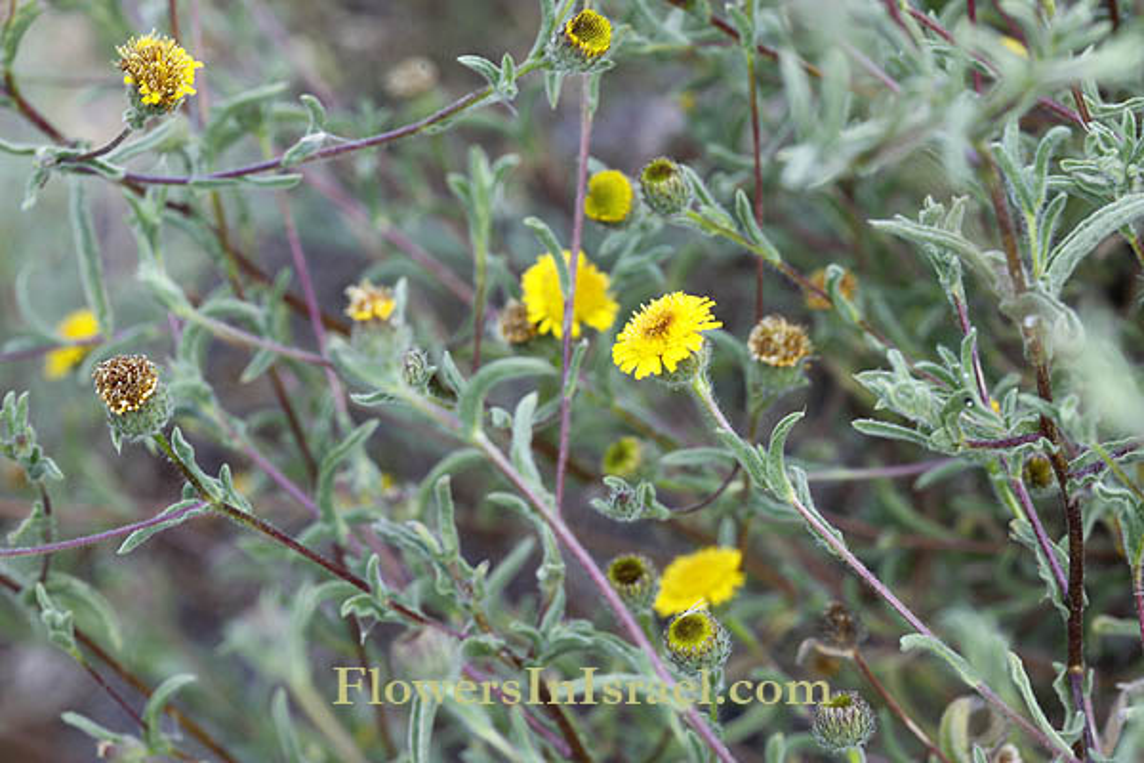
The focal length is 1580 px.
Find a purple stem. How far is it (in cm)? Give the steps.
Position in the image: (572, 288)
Edge pixels: (557, 514), (588, 79)
Apparent size = √((588 − 557)² + (514 − 79)²) = 436 px
True size ≈ 5.6 cm
Depth = focal length × true size / apparent size = 1580 × 5.6 / 436 = 20.3 cm
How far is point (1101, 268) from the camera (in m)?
0.259
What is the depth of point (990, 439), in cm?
17.9
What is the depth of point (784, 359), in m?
0.210
